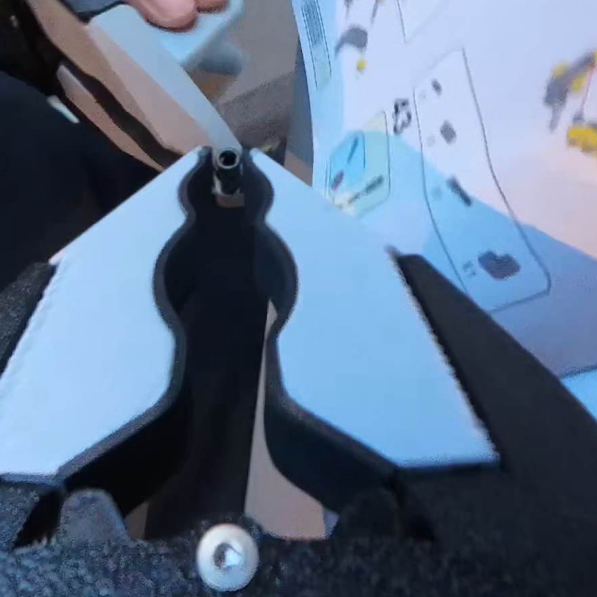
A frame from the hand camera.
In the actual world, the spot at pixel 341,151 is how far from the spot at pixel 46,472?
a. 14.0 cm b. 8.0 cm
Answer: a.
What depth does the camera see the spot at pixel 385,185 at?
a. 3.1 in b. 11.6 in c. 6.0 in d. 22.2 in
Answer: c.
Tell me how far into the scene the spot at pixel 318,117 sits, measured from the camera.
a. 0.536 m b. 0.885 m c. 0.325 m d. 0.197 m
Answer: d.
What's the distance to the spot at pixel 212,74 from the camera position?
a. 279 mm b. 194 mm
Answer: b.
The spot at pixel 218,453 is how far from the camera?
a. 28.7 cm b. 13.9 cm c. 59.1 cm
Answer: a.
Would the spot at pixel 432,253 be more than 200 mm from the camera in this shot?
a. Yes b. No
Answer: b.
